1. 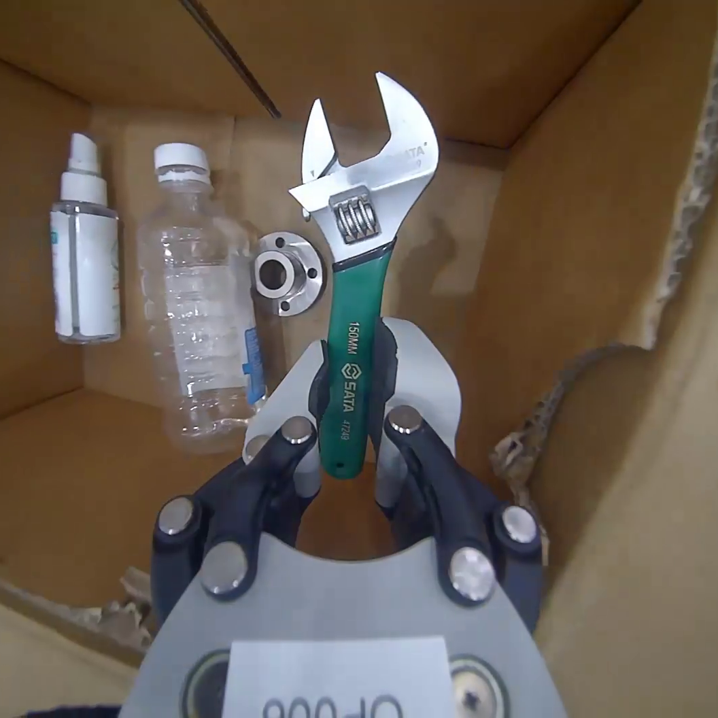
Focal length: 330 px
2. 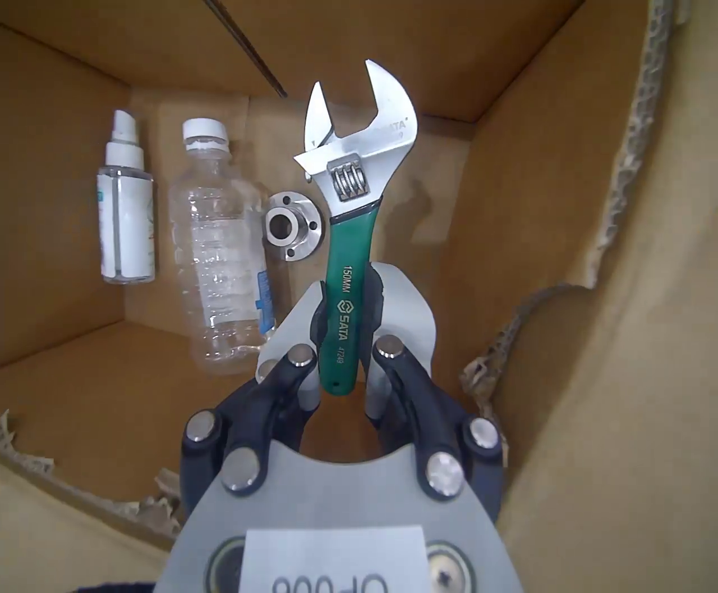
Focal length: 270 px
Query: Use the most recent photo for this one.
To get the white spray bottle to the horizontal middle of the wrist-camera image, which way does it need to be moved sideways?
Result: right
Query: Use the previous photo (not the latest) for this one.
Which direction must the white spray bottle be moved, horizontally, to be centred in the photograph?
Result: right
